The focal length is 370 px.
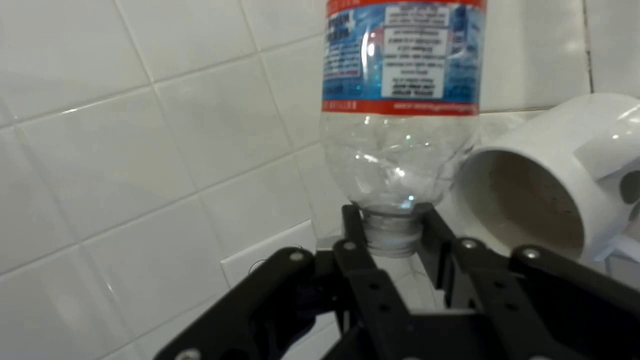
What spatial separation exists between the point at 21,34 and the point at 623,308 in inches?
15.86

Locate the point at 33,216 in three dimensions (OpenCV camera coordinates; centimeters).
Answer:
(-24.3, 2.9, 30.9)

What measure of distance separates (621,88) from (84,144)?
1.295 feet

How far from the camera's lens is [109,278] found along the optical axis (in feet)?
1.115

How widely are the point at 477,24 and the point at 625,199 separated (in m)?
0.117

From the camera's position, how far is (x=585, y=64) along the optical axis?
22.4cm

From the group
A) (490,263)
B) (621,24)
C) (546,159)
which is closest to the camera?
(490,263)

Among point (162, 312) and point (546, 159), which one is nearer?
point (546, 159)

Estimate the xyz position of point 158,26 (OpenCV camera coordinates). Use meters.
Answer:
(-0.149, -0.142, 0.335)

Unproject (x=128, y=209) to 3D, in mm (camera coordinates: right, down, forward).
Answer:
(-180, 25, 339)

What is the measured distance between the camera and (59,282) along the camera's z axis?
0.324 metres

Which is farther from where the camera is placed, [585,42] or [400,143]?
[585,42]

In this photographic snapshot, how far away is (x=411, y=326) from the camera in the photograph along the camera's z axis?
83mm

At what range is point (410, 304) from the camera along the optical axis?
497 mm

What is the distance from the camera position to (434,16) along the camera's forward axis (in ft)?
0.405

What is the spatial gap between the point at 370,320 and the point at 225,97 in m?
0.323

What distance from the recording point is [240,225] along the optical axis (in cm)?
38.6

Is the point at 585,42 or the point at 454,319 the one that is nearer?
the point at 454,319

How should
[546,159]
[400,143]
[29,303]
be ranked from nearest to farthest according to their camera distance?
[400,143]
[546,159]
[29,303]

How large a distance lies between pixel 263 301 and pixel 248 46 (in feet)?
1.060

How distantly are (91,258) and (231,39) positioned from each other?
24.3 centimetres

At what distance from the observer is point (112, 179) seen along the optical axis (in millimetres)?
331

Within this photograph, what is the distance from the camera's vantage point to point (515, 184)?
235mm
